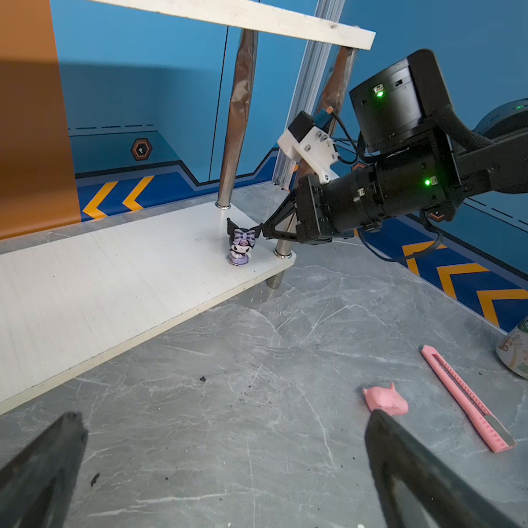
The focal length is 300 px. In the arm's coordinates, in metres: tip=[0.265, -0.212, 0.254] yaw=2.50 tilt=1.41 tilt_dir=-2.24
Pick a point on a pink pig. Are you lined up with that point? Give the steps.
Pink pig: pixel (382, 398)
Spot straight below the gripper: below the image
Gap right in the image ≈ 0.238 m
Gap up in the image ≈ 0.148 m
Image right, in the arm's axes = (cos(yaw), sin(yaw)) = (cos(2.50), sin(2.50)) = (-0.801, 0.598)
Image up, in the arm's axes = (-sin(yaw), cos(yaw)) = (-0.598, -0.801)
Move = gap right * image right + gap up * image up = 0.238 * (-0.801, 0.598) + 0.148 * (-0.598, -0.801) = (-0.279, 0.024) m
New position = tip + move = (0.265, -0.212) + (-0.279, 0.024) = (-0.014, -0.188) m
Length of the move = sqrt((-0.279)^2 + 0.024^2) = 0.280 m
Lined up (within 0.02 m)? 0.280 >= 0.02, so no
